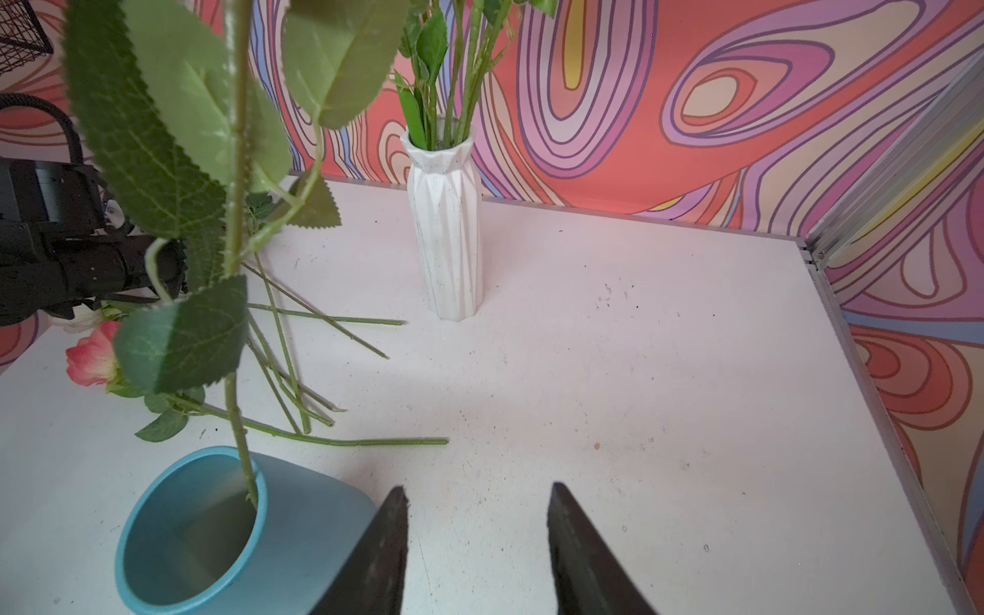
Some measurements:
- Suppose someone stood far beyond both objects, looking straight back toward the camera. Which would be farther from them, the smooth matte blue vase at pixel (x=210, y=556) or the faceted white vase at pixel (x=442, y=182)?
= the smooth matte blue vase
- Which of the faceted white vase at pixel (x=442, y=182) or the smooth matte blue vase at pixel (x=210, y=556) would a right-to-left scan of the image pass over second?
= the smooth matte blue vase
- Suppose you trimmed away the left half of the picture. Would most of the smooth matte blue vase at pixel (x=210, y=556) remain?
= no
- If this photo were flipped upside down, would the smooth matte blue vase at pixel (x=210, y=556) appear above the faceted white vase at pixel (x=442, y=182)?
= yes
